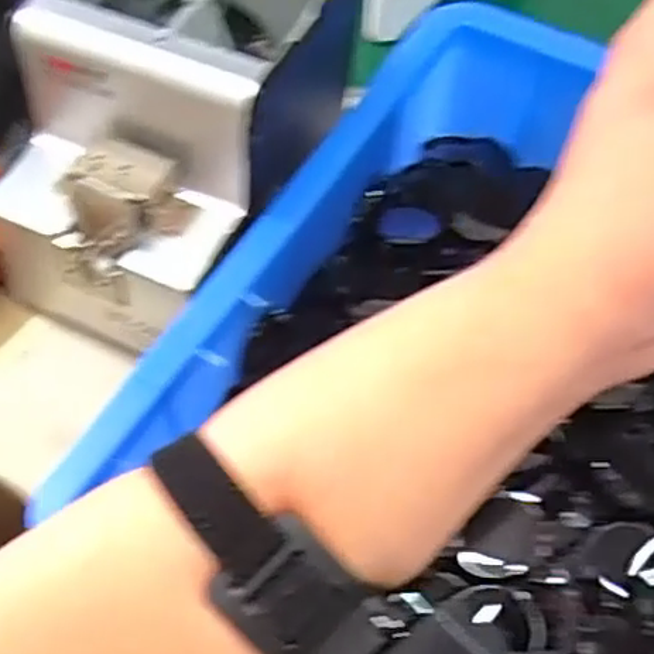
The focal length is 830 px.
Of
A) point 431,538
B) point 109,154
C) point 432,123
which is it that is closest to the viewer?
point 431,538

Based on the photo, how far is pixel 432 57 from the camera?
0.481 meters

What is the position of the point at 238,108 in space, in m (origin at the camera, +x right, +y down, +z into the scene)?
(-0.040, -0.092, 0.367)

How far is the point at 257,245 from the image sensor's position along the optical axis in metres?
0.395

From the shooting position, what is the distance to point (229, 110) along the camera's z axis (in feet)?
1.215

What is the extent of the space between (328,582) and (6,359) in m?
0.291

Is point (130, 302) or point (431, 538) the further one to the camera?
point (130, 302)

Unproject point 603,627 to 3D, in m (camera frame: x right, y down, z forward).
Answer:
(0.110, 0.123, 0.345)

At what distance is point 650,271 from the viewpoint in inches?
9.46

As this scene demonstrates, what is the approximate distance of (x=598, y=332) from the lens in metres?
0.245

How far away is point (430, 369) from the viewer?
237 mm

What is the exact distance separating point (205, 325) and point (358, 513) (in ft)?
0.528

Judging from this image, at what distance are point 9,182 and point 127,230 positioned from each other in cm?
7.2

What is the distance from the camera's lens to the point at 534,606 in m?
0.347

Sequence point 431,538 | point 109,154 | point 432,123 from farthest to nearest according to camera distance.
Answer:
point 432,123, point 109,154, point 431,538

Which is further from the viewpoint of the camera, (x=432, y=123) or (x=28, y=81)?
(x=432, y=123)

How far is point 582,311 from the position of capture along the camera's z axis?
9.57 inches

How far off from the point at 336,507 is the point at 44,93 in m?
0.284

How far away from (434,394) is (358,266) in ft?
0.760

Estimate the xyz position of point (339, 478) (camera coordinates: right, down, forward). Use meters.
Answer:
(0.003, 0.042, 0.228)

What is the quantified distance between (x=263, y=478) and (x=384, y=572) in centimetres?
4.5

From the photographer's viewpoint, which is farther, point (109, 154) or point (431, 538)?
point (109, 154)

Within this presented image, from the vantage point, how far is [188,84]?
0.371 meters
